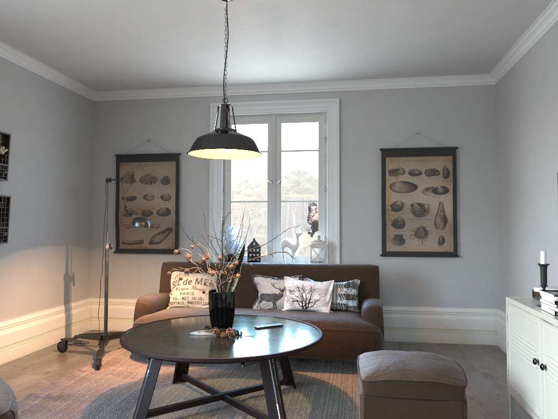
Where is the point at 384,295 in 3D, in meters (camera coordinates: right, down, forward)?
(1.11, 0.94, 5.07)

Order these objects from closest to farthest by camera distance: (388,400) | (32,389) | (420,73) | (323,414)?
(388,400) → (323,414) → (32,389) → (420,73)

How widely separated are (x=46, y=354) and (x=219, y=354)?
8.65ft

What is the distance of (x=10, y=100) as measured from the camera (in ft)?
14.1

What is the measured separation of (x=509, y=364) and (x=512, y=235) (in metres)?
1.87

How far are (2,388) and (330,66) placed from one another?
376 cm

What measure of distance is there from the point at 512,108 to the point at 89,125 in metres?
4.49

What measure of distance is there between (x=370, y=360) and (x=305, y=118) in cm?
317

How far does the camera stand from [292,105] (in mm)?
5289

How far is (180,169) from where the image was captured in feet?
18.0

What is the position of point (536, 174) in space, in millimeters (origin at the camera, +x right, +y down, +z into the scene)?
(2061, -256, 3869)

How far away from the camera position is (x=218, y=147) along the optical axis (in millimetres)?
2992

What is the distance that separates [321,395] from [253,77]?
3.20 m

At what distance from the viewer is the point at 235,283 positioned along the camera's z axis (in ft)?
10.4

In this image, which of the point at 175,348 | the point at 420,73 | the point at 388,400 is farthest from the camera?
the point at 420,73

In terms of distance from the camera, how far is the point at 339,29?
3820 mm

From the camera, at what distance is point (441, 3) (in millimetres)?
3361

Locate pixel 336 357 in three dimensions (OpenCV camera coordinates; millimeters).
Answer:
(452, 1184, 3802)

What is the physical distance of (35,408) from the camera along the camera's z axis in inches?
121

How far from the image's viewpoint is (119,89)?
5494 mm

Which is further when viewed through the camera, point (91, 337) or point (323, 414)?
point (91, 337)

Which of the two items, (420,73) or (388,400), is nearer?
(388,400)

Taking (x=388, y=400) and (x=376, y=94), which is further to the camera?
(x=376, y=94)
